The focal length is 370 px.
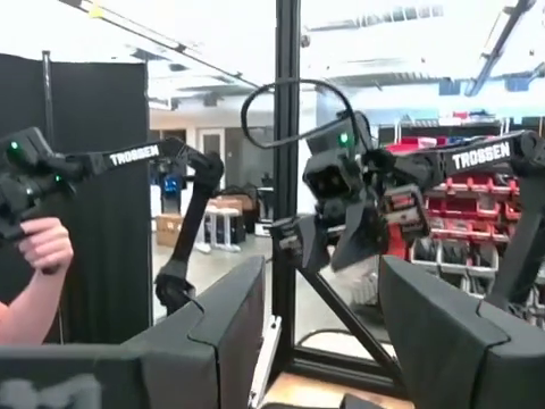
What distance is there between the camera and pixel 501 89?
3.947m

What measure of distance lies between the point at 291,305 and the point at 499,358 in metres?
0.628

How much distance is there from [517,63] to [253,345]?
195.47 inches

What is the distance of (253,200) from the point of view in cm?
527.8

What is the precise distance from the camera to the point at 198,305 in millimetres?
72

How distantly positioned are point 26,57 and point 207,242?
125.93 inches

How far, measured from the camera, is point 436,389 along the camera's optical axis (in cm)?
7.2

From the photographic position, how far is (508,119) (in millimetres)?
3795

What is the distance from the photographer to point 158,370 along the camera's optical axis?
0.039 metres

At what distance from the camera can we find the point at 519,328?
60 mm

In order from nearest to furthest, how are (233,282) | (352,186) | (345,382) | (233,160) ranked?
(233,282) < (352,186) < (345,382) < (233,160)

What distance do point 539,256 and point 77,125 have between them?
207.6 centimetres

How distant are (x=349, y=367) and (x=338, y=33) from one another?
377.3 cm

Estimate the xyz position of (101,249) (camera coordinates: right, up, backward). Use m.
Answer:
(-0.898, -0.236, -1.955)

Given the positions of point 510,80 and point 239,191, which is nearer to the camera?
point 510,80

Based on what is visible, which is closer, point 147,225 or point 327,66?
point 147,225

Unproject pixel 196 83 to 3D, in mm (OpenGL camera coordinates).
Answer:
(-1057, 1696, -5189)

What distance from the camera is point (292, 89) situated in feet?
1.978

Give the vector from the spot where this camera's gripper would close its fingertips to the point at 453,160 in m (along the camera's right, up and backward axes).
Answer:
(0.238, 0.080, -0.393)

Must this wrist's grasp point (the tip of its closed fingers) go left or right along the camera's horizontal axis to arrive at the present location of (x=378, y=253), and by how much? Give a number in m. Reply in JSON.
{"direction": "right", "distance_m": 0.099}

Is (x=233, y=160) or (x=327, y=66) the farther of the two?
(x=233, y=160)

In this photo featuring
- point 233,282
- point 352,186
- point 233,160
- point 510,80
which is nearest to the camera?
point 233,282

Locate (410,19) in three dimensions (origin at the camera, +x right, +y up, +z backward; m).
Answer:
(1.266, 1.693, -3.311)

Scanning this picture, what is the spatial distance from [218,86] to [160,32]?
169.2 cm

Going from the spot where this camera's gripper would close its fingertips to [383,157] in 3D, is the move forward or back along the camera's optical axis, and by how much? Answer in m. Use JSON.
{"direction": "forward", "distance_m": 0.366}

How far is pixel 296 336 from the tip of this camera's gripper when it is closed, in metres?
0.695

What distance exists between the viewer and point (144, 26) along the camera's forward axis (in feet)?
11.059
